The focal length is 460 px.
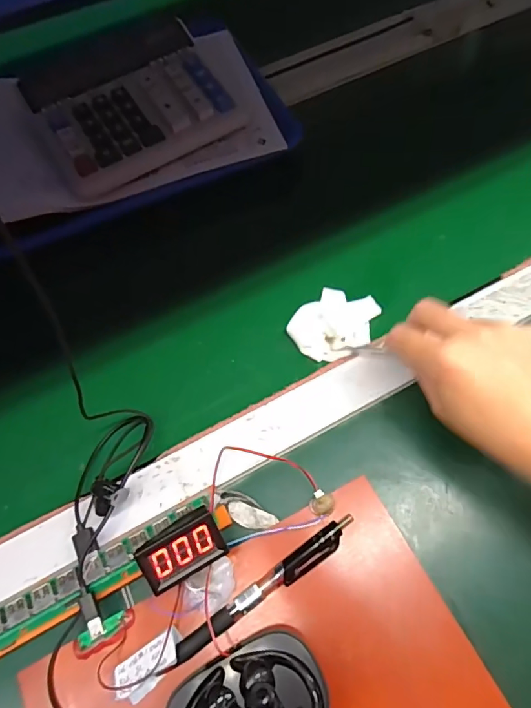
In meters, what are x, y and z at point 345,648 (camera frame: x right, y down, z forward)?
(0.050, 0.182, 0.284)

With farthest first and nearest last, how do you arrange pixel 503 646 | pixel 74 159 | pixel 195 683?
pixel 74 159 > pixel 503 646 > pixel 195 683

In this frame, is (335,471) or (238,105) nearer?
(335,471)

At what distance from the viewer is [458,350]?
0.925 feet

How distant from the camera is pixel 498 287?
1.301 ft

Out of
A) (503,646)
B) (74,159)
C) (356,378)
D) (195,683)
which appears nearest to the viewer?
(195,683)

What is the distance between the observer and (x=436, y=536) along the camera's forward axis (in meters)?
0.316

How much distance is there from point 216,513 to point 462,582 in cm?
17.2

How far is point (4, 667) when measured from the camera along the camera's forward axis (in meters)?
0.307

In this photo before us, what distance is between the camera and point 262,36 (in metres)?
0.600

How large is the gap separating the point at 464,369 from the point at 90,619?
0.281m

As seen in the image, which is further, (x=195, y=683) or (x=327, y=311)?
(x=327, y=311)

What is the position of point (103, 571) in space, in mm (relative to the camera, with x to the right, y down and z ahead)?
(-107, 143, 303)

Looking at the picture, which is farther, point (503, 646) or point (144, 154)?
point (144, 154)

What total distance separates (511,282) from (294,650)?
332 millimetres

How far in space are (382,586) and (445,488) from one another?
81 mm

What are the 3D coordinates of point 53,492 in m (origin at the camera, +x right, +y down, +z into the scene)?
(-0.181, 0.118, 0.391)

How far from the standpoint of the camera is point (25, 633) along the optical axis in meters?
0.295

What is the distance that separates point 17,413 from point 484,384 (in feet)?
1.228

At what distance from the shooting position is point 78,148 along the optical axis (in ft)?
1.393

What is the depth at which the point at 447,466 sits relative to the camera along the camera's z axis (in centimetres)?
33.0

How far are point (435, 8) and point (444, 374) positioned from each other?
52.9cm

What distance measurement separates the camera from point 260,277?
0.439 meters
